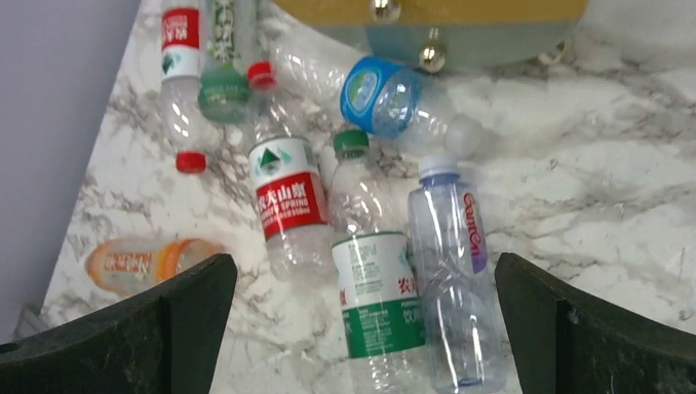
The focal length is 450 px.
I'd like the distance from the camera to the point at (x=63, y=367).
73 millimetres
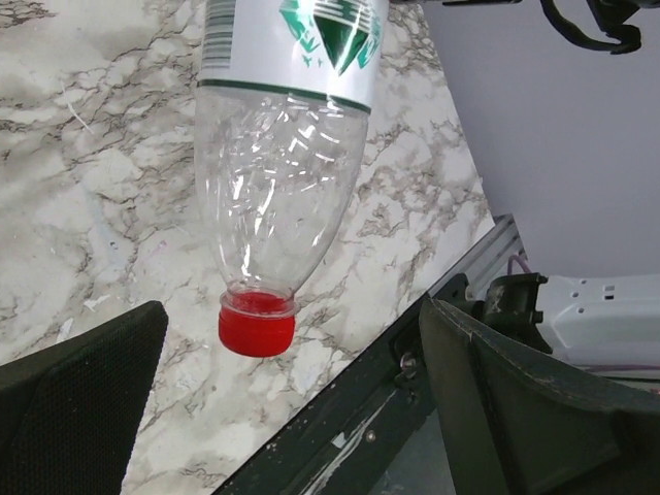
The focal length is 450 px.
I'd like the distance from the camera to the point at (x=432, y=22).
728 millimetres
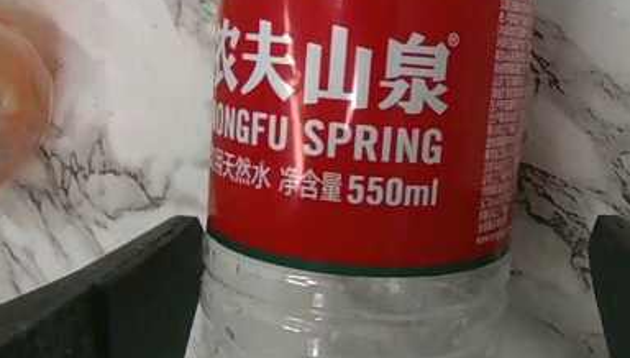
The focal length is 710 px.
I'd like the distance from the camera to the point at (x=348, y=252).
122 millimetres
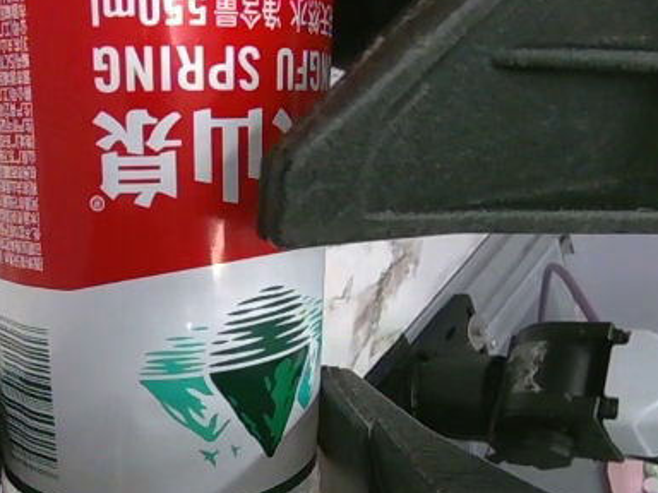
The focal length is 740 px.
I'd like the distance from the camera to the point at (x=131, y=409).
107 millimetres
